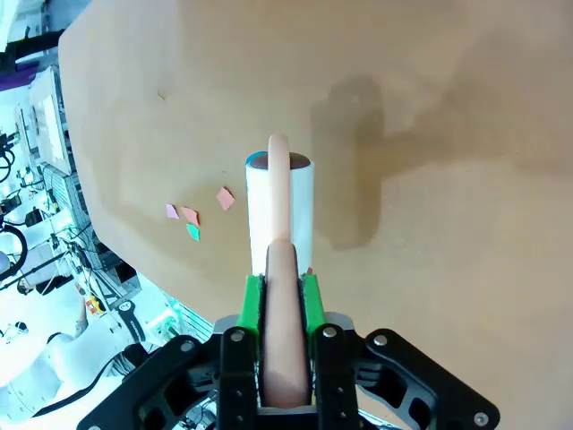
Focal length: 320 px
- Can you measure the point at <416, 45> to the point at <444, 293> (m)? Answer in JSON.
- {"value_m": 0.185}
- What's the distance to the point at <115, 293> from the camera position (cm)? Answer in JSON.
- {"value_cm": 185.7}
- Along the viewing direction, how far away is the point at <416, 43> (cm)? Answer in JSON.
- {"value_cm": 18.3}
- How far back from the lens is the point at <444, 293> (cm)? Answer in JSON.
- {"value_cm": 23.6}
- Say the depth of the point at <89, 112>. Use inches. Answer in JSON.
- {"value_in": 22.7}
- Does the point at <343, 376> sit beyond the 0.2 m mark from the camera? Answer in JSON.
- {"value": false}
